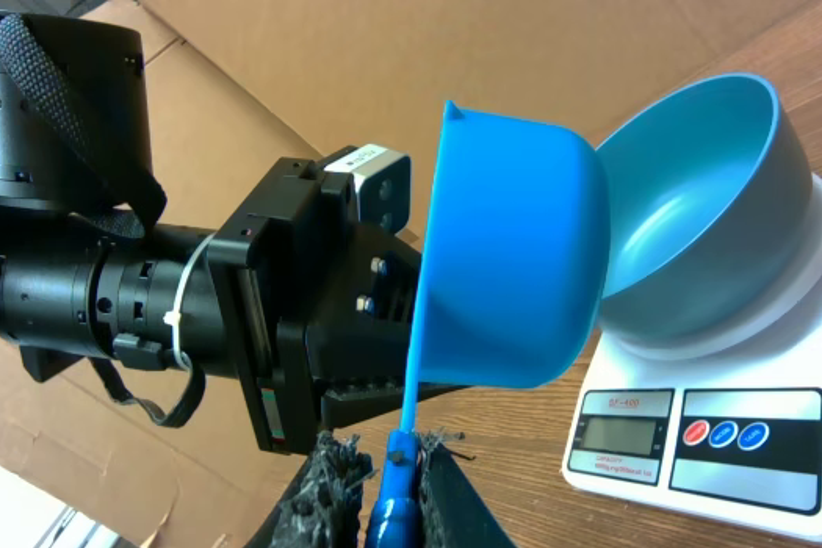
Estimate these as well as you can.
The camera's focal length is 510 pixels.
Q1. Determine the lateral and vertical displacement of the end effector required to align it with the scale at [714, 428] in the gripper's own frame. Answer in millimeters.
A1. right 164 and down 105

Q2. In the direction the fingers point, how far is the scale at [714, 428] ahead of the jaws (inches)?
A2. 5.2

